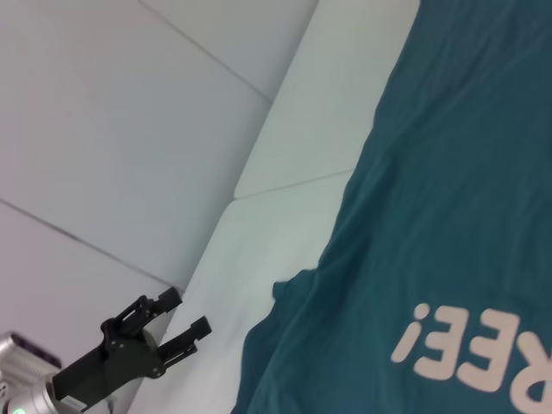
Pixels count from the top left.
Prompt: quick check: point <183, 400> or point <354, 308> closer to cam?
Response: point <354, 308>

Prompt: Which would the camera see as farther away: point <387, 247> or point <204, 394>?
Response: point <204, 394>

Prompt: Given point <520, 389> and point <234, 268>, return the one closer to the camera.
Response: point <520, 389>

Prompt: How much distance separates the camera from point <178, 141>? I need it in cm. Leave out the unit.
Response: 91.6

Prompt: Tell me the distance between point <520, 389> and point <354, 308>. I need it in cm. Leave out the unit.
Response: 17.5

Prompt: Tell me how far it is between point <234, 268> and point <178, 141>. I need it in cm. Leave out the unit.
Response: 28.4

